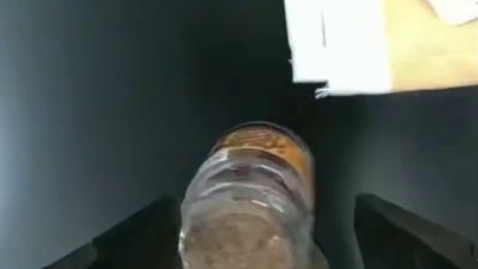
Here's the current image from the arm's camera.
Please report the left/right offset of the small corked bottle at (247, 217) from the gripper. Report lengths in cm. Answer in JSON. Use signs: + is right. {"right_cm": -0.6}
